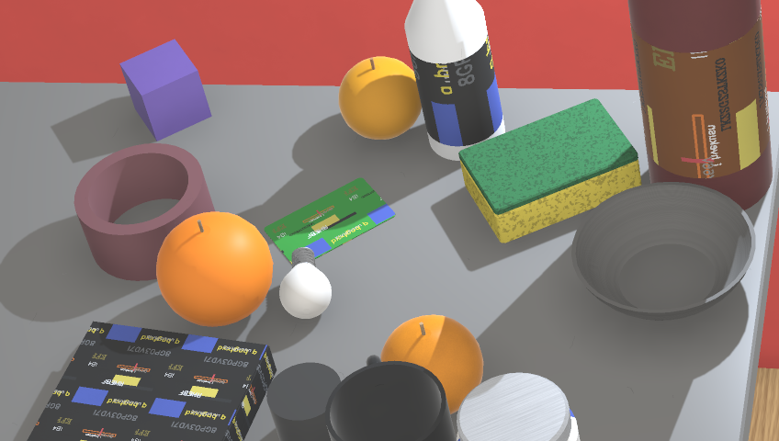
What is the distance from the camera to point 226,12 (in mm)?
2142

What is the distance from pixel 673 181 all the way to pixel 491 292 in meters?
0.150

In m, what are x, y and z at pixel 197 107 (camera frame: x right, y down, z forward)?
(-0.151, -0.089, 1.704)

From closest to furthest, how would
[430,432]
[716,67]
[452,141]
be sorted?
[430,432] < [716,67] < [452,141]

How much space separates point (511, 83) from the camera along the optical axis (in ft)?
6.979

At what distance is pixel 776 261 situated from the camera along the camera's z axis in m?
2.224

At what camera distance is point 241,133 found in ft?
5.557

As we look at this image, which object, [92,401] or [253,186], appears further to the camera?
[253,186]

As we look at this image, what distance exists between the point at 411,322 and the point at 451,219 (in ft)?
0.556

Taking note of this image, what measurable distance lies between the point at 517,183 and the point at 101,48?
2.581 ft

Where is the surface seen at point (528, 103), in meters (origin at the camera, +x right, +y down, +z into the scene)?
(0.107, -0.090, 1.660)

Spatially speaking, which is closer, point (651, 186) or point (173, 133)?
point (651, 186)

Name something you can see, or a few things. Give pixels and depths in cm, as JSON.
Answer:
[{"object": "bowl", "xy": [663, 250], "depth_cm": 151.8}, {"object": "bulb", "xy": [305, 287], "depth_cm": 151.1}]

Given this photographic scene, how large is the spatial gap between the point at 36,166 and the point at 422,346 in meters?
0.440

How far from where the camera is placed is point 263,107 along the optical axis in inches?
67.41

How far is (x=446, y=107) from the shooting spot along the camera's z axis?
1591 mm

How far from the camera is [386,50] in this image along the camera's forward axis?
6.997ft

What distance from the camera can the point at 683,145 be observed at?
4.901 ft
